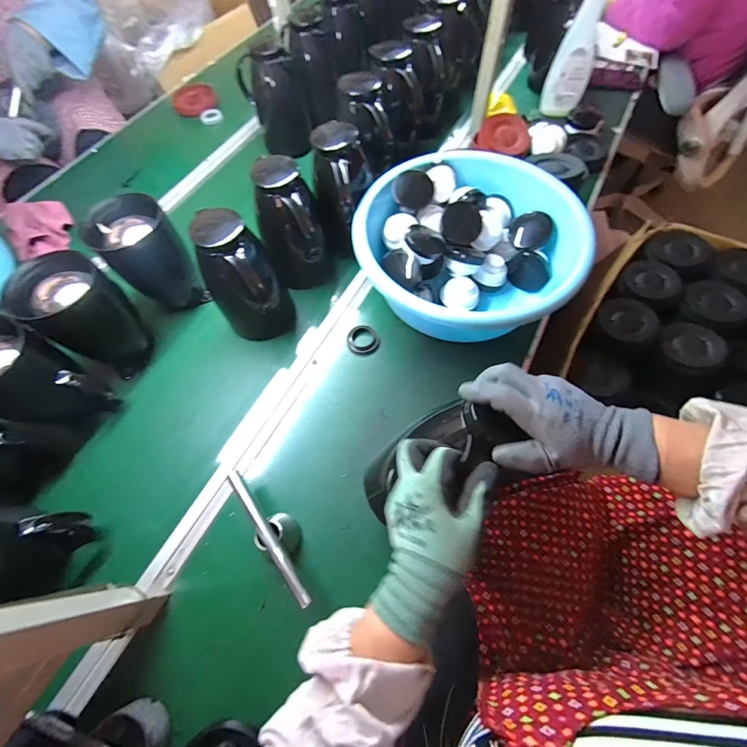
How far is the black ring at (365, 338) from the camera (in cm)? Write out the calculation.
Opposite edges: (346, 340), (380, 340)
Physical size ≈ 6.2 cm
Apparent size = 380 - 346 = 34 px
Focal length ≈ 350 px
Depth = focal length · physical size / apparent size = 350 · 6.2 / 34 = 63.8 cm
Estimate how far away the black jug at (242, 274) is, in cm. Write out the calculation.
Opposite edges: (204, 209), (274, 338)
Physical size ≈ 24.4 cm
Apparent size = √((274 - 204)² + (338 - 209)²) = 147 px
Depth = focal length · physical size / apparent size = 350 · 24.4 / 147 = 58.1 cm
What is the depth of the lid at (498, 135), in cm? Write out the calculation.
Opposite edges: (474, 138), (530, 138)
Physical size ≈ 13.2 cm
Apparent size = 530 - 474 = 56 px
Depth = focal length · physical size / apparent size = 350 · 13.2 / 56 = 82.5 cm
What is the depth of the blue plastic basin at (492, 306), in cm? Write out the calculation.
Opposite edges: (351, 244), (596, 244)
Physical size ≈ 44.4 cm
Apparent size = 596 - 351 = 245 px
Depth = focal length · physical size / apparent size = 350 · 44.4 / 245 = 63.4 cm
